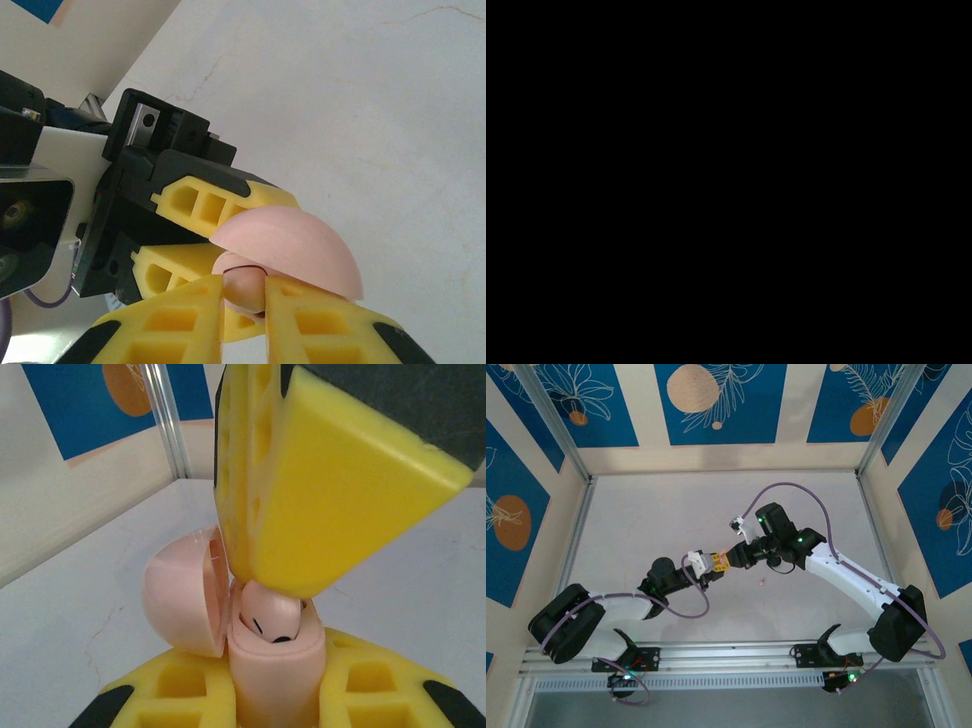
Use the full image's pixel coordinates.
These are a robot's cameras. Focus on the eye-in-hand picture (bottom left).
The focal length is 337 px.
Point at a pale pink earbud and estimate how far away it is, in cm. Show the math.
Location: (271, 619)
Edges: (240, 604), (299, 627)
Apparent span = sqrt((299 - 240)^2 + (627 - 604)^2) = 63 px
Actual span ≈ 1.2 cm
Distance from the camera = focal length * actual span / apparent span = 337 * 1.2 / 63 = 6.4 cm
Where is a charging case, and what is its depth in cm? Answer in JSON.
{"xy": [273, 677], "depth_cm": 6.1}
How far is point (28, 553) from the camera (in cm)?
54.2
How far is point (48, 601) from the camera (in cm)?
43.7
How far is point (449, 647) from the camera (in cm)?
29.5
